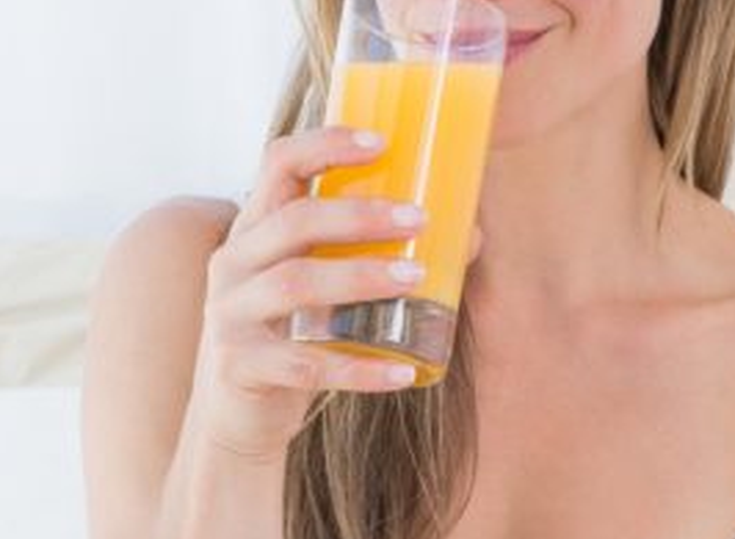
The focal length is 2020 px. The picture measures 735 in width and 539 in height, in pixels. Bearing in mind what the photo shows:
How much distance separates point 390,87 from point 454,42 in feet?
0.15

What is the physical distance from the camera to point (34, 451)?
7.96ft

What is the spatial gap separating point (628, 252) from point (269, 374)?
60 centimetres

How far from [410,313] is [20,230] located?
1904 mm

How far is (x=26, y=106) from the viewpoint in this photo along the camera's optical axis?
9.50 ft

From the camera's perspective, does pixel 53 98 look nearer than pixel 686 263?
No

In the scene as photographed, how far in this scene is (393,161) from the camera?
1075 mm

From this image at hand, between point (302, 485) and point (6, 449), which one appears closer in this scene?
point (302, 485)

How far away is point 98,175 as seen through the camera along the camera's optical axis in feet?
9.54

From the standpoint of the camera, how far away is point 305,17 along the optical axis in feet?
5.08

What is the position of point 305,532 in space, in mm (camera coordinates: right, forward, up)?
(-46, 1484, -192)

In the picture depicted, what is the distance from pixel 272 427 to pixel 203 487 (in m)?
0.09

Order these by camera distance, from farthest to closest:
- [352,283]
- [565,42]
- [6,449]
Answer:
[6,449] → [565,42] → [352,283]

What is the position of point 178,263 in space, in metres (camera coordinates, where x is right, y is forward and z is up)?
(-0.14, 1.51, 0.00)

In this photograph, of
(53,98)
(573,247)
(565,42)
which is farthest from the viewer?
(53,98)

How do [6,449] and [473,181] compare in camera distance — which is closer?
[473,181]

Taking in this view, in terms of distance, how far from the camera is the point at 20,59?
2886mm

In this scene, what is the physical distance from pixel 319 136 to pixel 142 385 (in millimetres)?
440

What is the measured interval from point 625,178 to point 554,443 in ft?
0.74

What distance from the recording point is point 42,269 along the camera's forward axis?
2.72 meters

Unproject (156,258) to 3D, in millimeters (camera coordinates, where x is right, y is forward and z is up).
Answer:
(-159, 1513, 8)

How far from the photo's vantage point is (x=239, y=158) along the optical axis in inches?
115

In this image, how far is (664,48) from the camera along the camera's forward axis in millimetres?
1631
